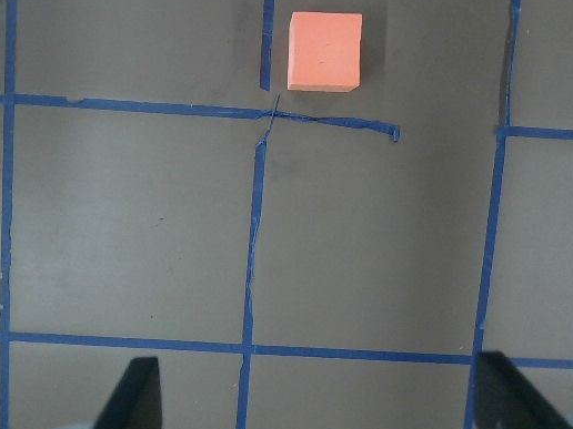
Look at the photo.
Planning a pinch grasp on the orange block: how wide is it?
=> 59 mm.
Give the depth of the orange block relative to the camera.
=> 436 mm.
